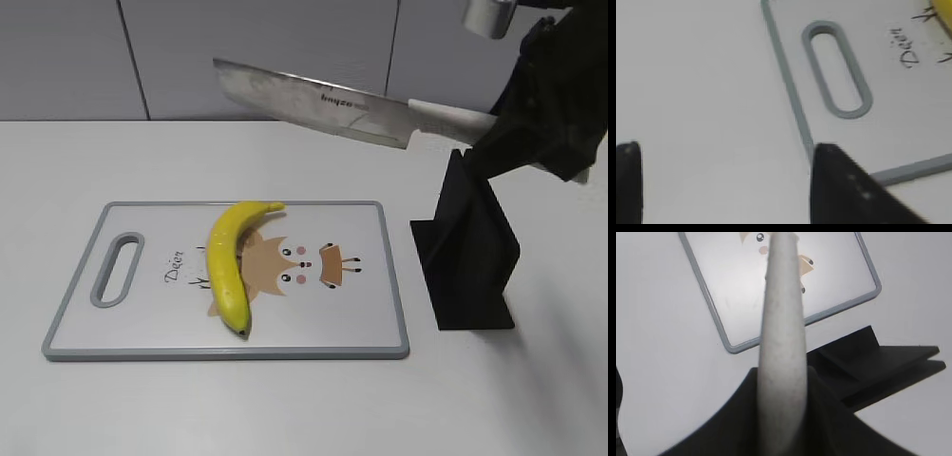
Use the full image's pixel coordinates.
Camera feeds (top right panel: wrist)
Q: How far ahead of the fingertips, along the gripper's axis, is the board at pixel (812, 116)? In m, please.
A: 0.262 m
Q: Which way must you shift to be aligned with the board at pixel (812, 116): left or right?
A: right
